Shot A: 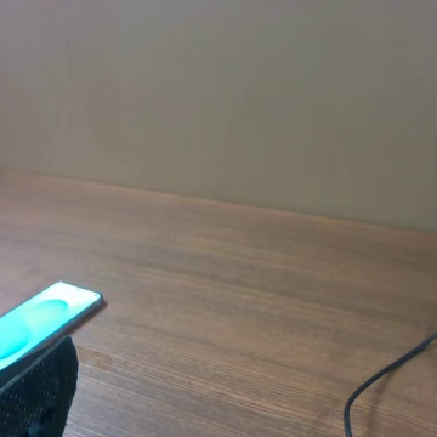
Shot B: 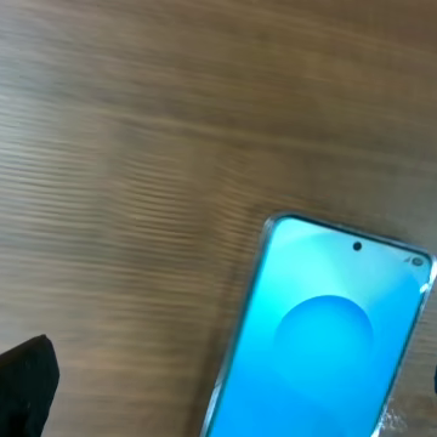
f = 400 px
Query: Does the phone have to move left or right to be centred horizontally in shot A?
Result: right
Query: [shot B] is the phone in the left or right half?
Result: right
